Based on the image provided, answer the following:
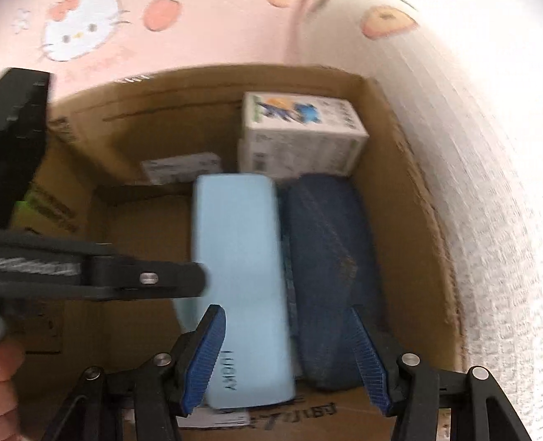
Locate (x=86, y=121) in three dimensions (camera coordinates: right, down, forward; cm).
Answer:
(-17.1, -9.4, 17.5)

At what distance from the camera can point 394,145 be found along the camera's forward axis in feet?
0.57

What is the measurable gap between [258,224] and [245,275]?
4.0 centimetres

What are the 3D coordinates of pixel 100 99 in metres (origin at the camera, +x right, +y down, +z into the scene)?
(-0.149, -0.107, 0.165)

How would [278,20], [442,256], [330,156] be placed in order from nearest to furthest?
1. [442,256]
2. [330,156]
3. [278,20]

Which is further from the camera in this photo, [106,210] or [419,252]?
[106,210]

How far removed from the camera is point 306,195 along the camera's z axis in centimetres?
20.9

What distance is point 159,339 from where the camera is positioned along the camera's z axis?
0.736 ft

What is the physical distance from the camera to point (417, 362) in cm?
6.4

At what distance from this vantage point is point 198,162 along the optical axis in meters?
0.25

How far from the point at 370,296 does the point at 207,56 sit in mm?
471

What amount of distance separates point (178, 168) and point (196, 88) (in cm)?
9.5

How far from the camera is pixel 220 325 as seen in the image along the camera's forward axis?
0.10m

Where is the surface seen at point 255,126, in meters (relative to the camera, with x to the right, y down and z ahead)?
(-0.012, -0.067, 0.174)

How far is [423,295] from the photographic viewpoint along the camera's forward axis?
0.472ft

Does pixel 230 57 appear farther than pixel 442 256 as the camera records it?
Yes

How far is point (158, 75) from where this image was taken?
16.7 centimetres

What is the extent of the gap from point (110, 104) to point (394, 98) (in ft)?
0.80

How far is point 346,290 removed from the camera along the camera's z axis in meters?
0.18

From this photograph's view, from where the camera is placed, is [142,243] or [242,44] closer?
[142,243]

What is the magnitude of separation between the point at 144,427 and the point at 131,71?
1.771ft

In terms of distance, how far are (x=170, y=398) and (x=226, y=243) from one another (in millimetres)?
130

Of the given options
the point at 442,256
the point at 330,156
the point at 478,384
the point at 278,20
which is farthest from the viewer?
the point at 278,20
